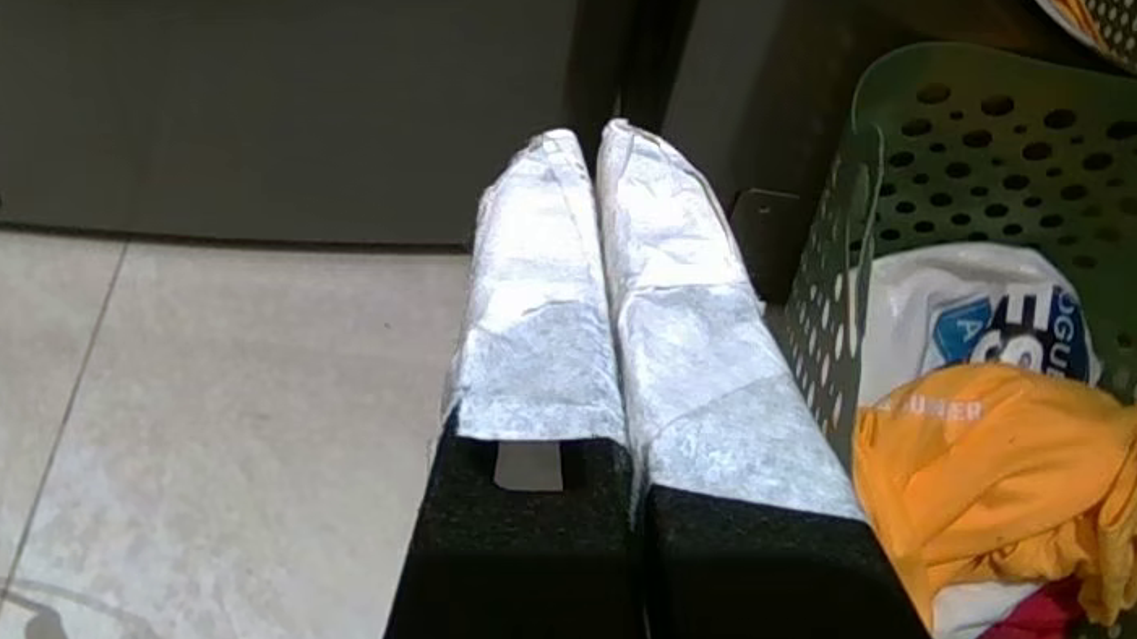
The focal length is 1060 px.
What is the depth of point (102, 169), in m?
0.785
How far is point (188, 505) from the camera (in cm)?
73.6
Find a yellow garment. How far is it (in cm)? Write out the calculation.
Pixel: (1009, 456)
Edge pixels: (1011, 367), (1011, 581)
Size in pixels = 581 - 367 = 214 px
Physical size ≈ 13.0 cm
Depth = focal length · physical size / size in pixels = 1060 · 13.0 / 214 = 64.4 cm
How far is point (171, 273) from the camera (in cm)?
84.8
